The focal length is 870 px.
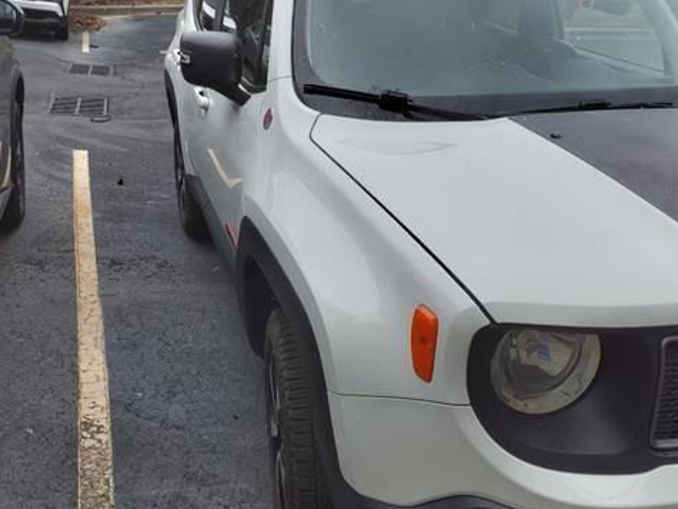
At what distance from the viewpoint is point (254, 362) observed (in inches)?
157

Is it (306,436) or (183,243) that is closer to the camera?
(306,436)

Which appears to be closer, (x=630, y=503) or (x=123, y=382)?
(x=630, y=503)

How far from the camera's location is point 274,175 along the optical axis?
2.79m

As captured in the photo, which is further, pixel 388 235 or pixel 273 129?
pixel 273 129

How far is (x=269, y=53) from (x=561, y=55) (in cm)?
103

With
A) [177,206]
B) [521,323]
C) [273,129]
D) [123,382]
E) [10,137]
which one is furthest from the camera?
[177,206]

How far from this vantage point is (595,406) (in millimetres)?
1939

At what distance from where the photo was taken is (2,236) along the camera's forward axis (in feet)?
17.3

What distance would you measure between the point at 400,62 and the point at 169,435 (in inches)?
65.7

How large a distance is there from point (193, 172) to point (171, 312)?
2.43ft

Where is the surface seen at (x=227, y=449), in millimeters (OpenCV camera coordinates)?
(-429, 751, 3307)

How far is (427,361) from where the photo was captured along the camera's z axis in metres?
1.90

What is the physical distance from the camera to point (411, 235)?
6.85 ft

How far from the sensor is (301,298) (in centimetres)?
234

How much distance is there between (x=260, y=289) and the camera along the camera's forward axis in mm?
3027

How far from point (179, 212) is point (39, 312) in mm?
1646

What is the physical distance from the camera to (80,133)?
26.1ft

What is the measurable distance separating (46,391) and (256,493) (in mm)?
1149

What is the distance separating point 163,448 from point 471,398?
174cm

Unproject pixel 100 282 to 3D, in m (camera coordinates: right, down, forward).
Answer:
(-1.32, 0.15, 4.77)

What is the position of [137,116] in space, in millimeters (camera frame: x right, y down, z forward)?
(-2054, -1405, 8826)

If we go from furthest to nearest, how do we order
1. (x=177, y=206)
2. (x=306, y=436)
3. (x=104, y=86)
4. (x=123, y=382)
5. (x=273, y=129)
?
(x=104, y=86)
(x=177, y=206)
(x=123, y=382)
(x=273, y=129)
(x=306, y=436)
